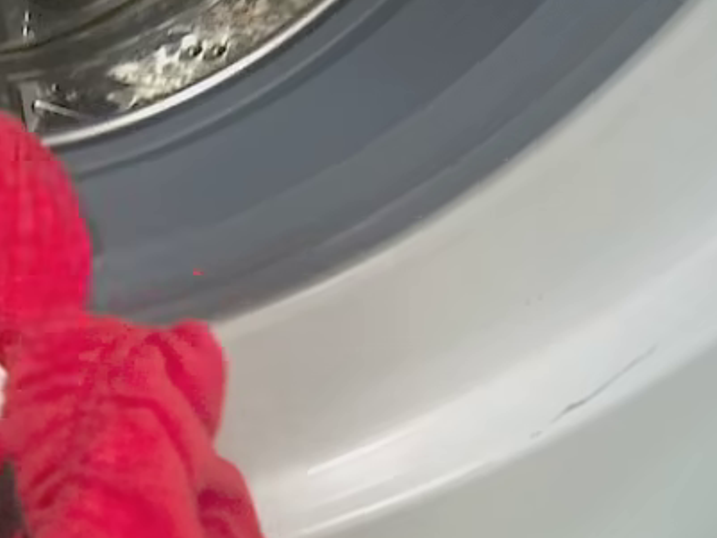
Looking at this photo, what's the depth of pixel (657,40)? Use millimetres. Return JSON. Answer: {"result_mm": 205}
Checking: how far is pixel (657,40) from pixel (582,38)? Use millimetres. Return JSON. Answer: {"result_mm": 19}
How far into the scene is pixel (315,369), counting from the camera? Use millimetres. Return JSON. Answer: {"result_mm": 230}
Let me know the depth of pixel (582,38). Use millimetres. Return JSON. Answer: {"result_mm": 195}
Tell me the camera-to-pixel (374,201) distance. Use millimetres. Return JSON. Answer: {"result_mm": 200}
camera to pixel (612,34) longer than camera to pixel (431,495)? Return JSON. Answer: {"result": false}
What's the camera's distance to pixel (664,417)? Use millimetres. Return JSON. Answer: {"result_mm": 261}
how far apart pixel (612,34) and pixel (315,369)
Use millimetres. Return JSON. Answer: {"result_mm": 97}
